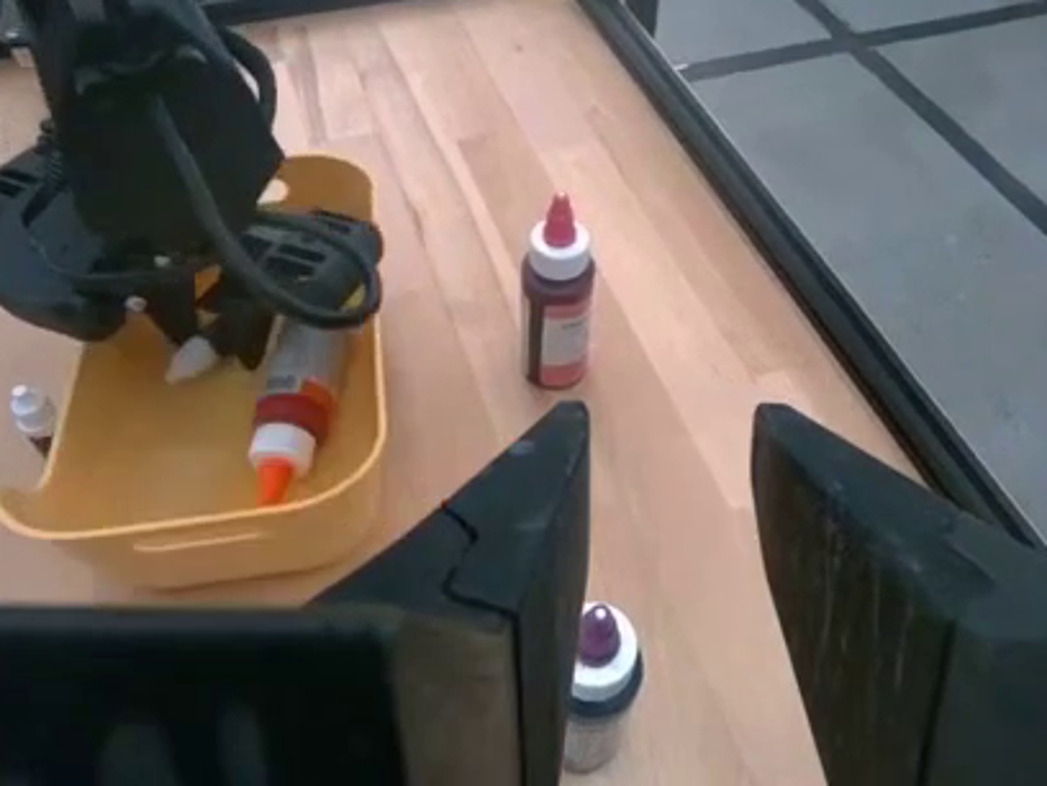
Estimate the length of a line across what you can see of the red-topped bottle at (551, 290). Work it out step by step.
Actual span ≈ 3.1 cm
Opposite edges: (524, 290), (591, 290)
Apparent span = 591 - 524 = 67 px
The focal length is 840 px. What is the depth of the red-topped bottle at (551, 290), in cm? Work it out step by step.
Distance from the camera = focal length * actual span / apparent span = 840 * 3.1 / 67 = 38.9 cm
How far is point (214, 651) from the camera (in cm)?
3.6
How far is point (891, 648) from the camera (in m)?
0.069
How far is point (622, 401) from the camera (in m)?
0.440
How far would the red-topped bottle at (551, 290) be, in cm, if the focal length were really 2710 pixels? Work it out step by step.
Distance from the camera = focal length * actual span / apparent span = 2710 * 3.1 / 67 = 125.4 cm
